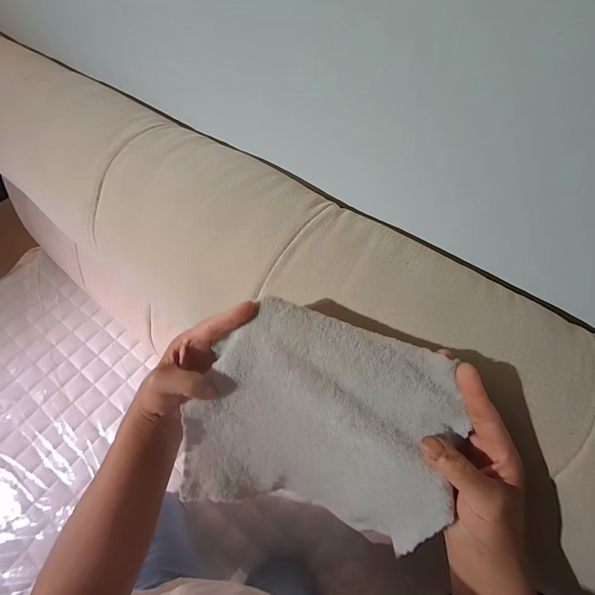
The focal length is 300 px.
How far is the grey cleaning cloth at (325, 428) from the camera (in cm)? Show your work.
Edge pixels: (181, 415), (452, 487)
Real span ≈ 26.2 cm
Span in pixels = sqrt((452 - 181)^2 + (487 - 415)^2) = 280 px
Distance = focal length * real span / span in pixels = 300 * 26.2 / 280 = 28.1 cm
